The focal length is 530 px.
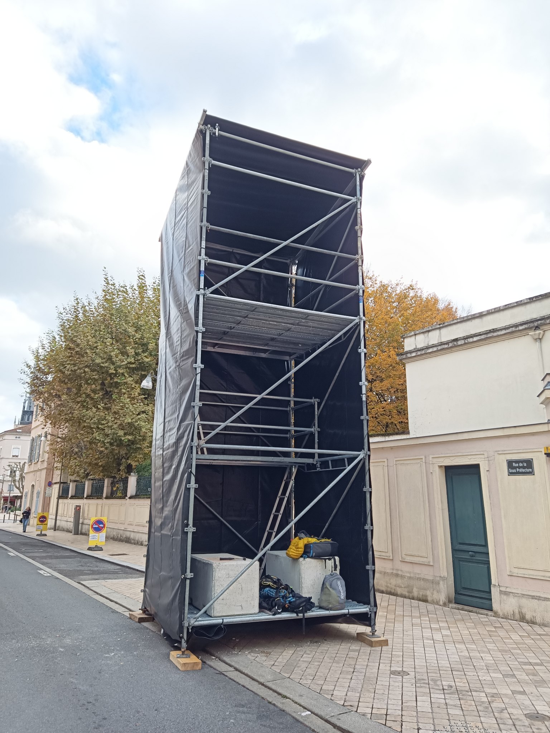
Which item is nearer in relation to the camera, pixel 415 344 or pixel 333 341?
pixel 333 341

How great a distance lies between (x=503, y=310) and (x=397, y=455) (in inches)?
199

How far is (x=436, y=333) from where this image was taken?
14.2m

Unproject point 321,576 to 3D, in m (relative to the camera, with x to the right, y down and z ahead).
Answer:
(0.60, 2.74, 6.89)

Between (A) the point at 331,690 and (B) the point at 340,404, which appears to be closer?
(A) the point at 331,690

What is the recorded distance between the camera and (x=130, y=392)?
68.0 ft

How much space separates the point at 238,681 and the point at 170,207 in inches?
279

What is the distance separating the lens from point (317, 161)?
7.48 meters

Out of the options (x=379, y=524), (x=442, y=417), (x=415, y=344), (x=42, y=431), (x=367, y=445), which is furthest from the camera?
(x=42, y=431)

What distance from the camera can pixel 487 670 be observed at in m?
5.33

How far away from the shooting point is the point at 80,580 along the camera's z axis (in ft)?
39.4

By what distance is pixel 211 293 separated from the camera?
8641 mm

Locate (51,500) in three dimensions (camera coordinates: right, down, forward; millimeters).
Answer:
(-15498, 9334, 36719)

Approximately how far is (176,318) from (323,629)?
4671 mm

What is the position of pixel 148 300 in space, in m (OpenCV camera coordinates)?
(-5.63, -2.95, 23.59)

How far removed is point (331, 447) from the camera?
26.5 ft

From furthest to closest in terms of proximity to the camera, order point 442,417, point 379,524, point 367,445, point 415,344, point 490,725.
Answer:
point 415,344, point 442,417, point 379,524, point 367,445, point 490,725

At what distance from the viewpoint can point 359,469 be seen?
7.14m

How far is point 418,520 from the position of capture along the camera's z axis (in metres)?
9.29

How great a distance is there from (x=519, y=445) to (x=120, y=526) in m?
18.5

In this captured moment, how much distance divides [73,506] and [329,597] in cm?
2770

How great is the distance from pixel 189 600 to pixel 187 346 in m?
3.16

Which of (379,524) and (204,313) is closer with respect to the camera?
(204,313)
